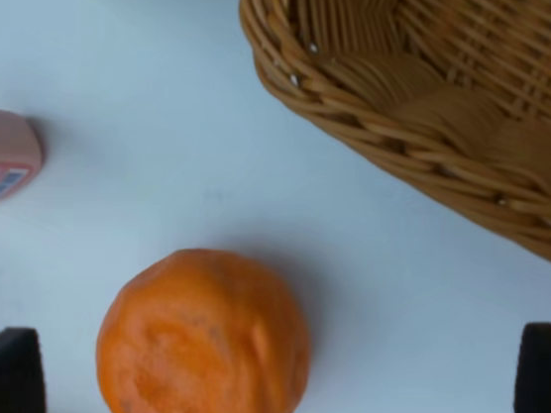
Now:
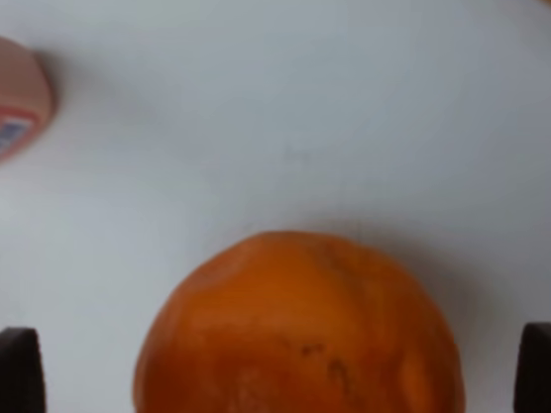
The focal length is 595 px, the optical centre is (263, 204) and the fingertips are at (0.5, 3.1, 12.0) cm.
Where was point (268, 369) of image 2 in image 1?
[173, 334]
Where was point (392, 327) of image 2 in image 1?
[248, 306]
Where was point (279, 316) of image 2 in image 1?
[181, 302]
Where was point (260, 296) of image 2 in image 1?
[170, 290]
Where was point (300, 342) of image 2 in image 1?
[192, 317]
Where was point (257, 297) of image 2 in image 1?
[168, 291]
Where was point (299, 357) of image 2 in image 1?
[191, 326]
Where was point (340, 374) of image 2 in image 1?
[215, 336]
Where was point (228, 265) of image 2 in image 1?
[154, 272]
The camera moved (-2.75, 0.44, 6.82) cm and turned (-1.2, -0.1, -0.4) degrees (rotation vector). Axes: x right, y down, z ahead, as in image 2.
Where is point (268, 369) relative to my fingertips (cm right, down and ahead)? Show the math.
Same point in image 1: (173, 334)
Lens distortion: small
With the camera's turn undone = (173, 334) rotated by (1.2, 0.1, 0.4) degrees = (174, 320)
Disparity in x = 174 − 268 = -94 px
Pixels from centre = 174 − 263 = -89 px
Depth = (focal length × move right − pixels from centre × move ahead) ÷ disparity = (595 × (-2.75) − (-89) × 6.82) ÷ (-94) = (-1636.25 − (-606.98)) ÷ (-94) = -1029.27 ÷ (-94) = 10.9 cm
Right of the camera = (x − centre x) × depth ÷ focal length = (268 − 263) × 10.9 ÷ 595 = 0.1 cm
Down from the camera = (y − centre y) × depth ÷ focal length = (369 − 204) × 10.9 ÷ 595 = 3.0 cm
From the fingertips = (right, down, depth) − fingertips = (0.1, 3.0, 10.9) − (0.5, 3.1, 12.0) = (-0.4, -0.1, -1.1) cm
If I closed now, would that point be between the fingertips? yes
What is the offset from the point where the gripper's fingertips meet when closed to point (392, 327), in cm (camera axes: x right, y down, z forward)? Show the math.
Same point in image 1: (248, 306)
Lens distortion: small
With the camera's turn undone = (248, 306) rotated by (1.2, 0.1, 0.4) degrees = (248, 293)
Disparity in x = 248 − 392 = -144 px
Pixels from centre = 248 − 263 = -15 px
Depth = (focal length × move right − pixels from centre × move ahead) ÷ disparity = (595 × (-2.75) − (-15) × 6.82) ÷ (-144) = (-1636.25 − (-102.3)) ÷ (-144) = -1533.95 ÷ (-144) = 10.7 cm
Right of the camera = (x − centre x) × depth ÷ focal length = (392 − 263) × 10.7 ÷ 595 = 2.3 cm
Down from the camera = (y − centre y) × depth ÷ focal length = (327 − 204) × 10.7 ÷ 595 = 2.2 cm
From the fingertips = (right, down, depth) − fingertips = (2.3, 2.2, 10.7) − (0.5, 3.1, 12.0) = (1.8, -0.9, -1.3) cm
If I closed now, would that point be between the fingertips? maybe
